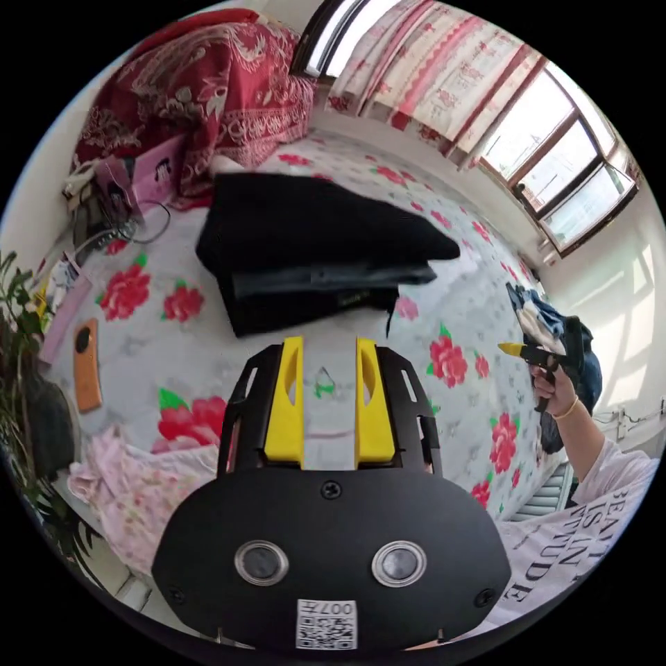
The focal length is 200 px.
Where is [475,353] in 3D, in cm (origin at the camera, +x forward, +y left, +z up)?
(70.7, -59.7, -6.3)

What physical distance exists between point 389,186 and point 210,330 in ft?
4.56

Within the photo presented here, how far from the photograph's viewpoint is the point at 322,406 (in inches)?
17.60

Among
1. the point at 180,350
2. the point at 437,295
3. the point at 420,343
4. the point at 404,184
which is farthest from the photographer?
the point at 404,184

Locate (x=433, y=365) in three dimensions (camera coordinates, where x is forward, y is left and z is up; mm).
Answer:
(603, -326, -89)

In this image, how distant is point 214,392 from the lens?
37.8 cm

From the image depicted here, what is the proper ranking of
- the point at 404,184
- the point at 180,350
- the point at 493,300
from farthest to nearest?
the point at 404,184, the point at 493,300, the point at 180,350

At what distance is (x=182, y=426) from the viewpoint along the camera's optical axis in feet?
1.07

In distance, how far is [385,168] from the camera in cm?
122.1

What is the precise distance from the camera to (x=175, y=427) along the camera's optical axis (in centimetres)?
31.8

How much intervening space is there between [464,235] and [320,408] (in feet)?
5.16

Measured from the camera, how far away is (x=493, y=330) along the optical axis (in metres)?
0.83

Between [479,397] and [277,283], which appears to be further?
[479,397]

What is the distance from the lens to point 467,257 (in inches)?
40.73

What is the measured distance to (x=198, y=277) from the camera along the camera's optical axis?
1.510 feet

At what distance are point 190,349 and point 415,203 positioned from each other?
1474 millimetres

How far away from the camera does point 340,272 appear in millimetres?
442

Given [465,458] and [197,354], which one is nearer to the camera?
[197,354]

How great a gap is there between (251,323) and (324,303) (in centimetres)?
19.3

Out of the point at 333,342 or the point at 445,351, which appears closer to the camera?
the point at 333,342

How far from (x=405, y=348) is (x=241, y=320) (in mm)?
477

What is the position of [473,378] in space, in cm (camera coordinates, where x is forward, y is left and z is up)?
(65.0, -54.4, -15.7)

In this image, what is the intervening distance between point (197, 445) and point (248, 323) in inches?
12.08
